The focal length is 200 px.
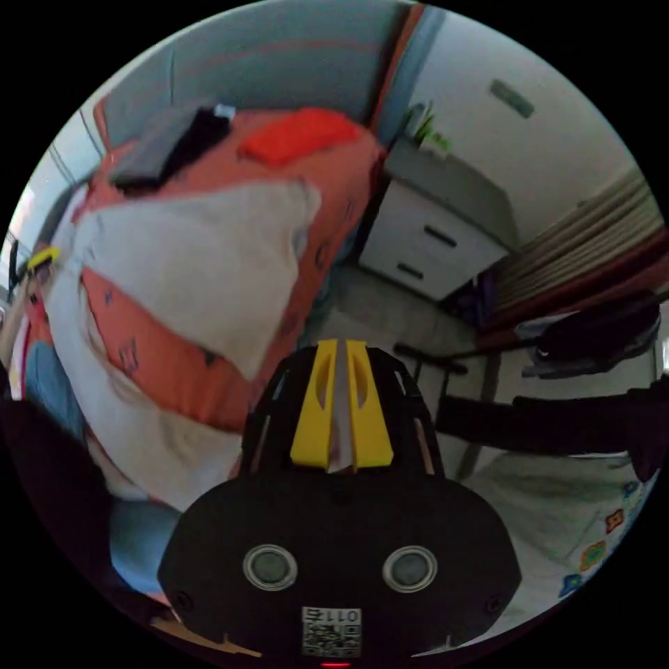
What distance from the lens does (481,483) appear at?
1.196 ft

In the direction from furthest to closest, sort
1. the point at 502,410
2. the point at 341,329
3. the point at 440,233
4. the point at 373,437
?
1. the point at 341,329
2. the point at 440,233
3. the point at 502,410
4. the point at 373,437

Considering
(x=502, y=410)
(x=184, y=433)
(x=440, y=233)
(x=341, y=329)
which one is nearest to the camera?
(x=184, y=433)

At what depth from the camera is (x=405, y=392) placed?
0.277 ft

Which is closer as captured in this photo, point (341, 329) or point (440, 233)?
point (440, 233)

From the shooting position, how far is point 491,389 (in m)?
0.891

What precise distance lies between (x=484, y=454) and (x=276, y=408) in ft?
3.953

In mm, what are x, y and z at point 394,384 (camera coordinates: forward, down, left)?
(86, 19, -26)

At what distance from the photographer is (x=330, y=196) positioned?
12.61 inches

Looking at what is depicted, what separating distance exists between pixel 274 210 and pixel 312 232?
7.6 centimetres

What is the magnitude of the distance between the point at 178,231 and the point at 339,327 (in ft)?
2.295

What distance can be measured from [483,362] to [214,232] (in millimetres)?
1289

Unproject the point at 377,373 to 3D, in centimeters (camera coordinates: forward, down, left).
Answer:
(9.2, 1.5, -1.9)

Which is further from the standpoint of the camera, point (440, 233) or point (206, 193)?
point (440, 233)

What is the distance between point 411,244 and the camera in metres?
0.627

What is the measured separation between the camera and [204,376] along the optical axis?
23.5cm

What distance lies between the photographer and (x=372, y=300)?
3.003 feet

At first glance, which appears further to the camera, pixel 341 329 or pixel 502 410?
pixel 341 329

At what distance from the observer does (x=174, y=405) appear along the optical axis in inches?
8.48

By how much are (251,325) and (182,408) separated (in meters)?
0.159

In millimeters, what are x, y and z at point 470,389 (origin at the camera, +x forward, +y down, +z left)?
(910, 255, -722)

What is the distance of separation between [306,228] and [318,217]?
0.126 feet

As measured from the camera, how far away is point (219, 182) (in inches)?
11.18
